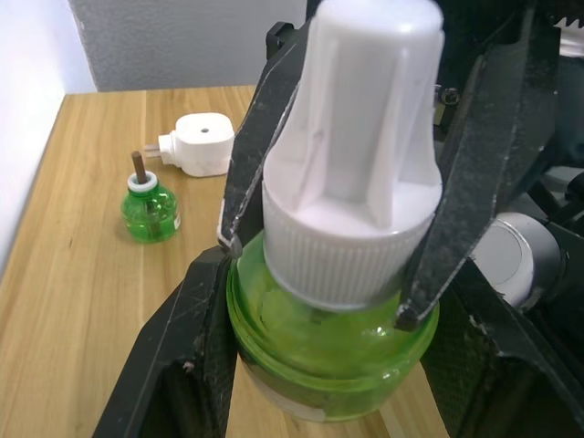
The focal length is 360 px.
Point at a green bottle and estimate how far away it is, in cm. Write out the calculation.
Location: (149, 205)
Edges: (122, 211), (176, 202)
Size in pixels = sqrt((176 - 122)^2 + (211 - 202)^2) = 55 px
Real size: about 4.0 cm
Distance from the camera = focal length * real size / size in pixels = 360 * 4.0 / 55 = 26.2 cm
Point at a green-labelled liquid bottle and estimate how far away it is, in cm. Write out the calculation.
Location: (351, 191)
Edges: (262, 207), (433, 212)
Size in pixels = sqrt((433 - 262)^2 + (212 - 207)^2) = 171 px
Real size: about 2.7 cm
Distance from the camera = focal length * real size / size in pixels = 360 * 2.7 / 171 = 5.7 cm
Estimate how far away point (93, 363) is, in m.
0.224
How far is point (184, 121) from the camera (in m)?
0.340
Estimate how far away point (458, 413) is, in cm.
6.4
